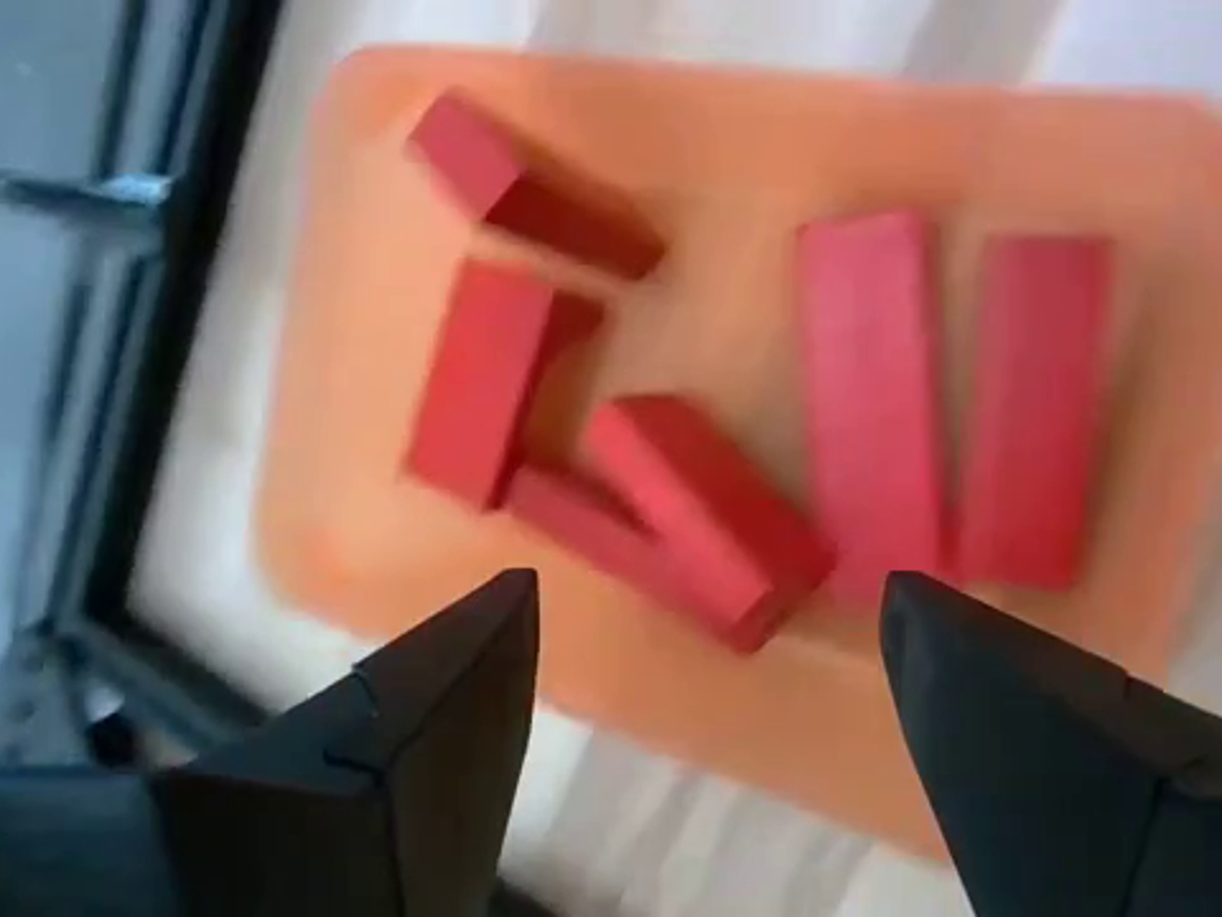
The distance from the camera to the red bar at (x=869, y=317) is 18.5 centimetres.
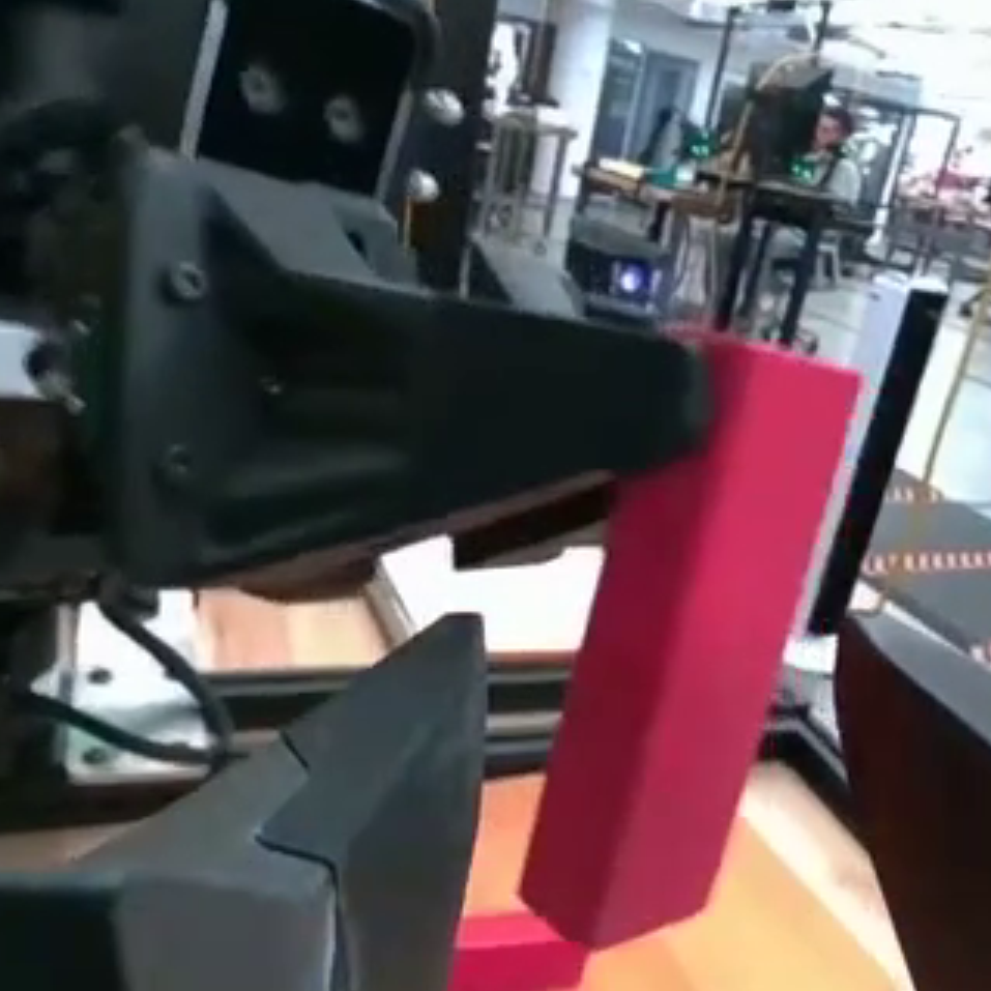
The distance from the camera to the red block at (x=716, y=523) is 11.9 centimetres.
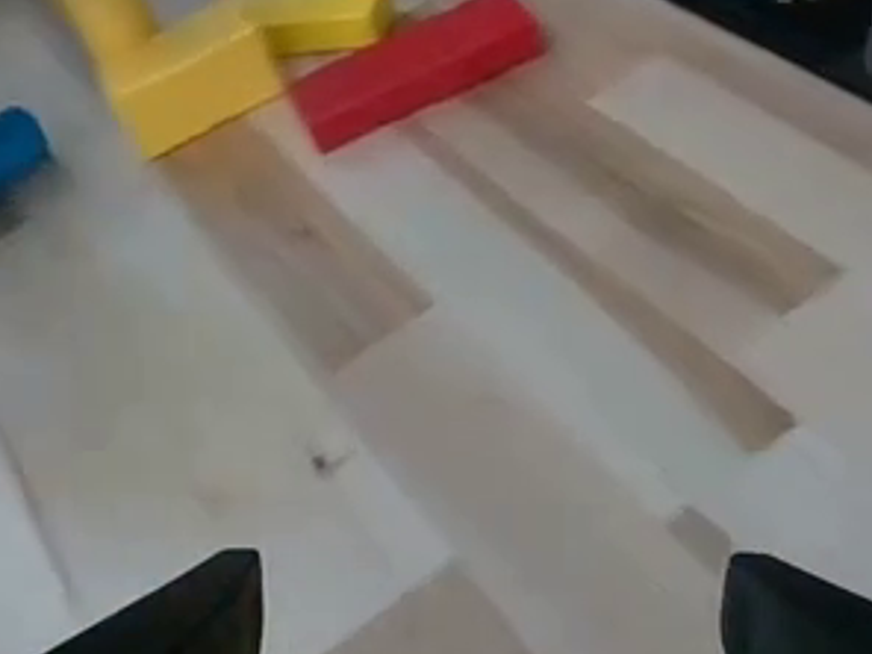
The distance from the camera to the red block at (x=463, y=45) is 33.4 centimetres.
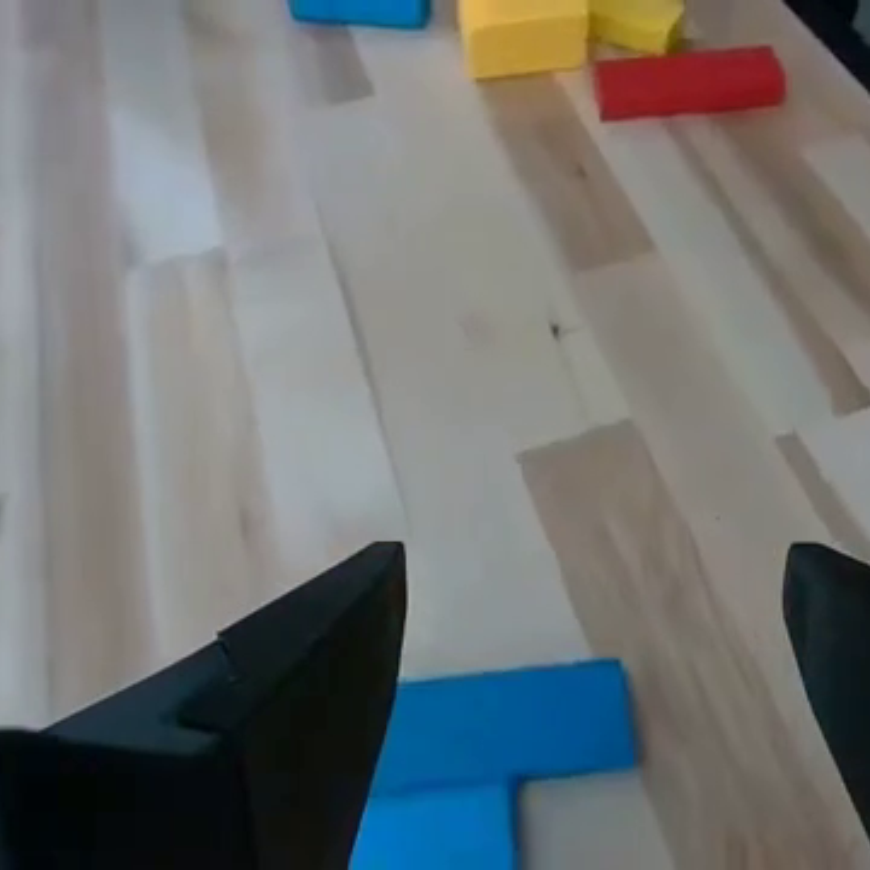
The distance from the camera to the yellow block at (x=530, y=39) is 38.6 centimetres.
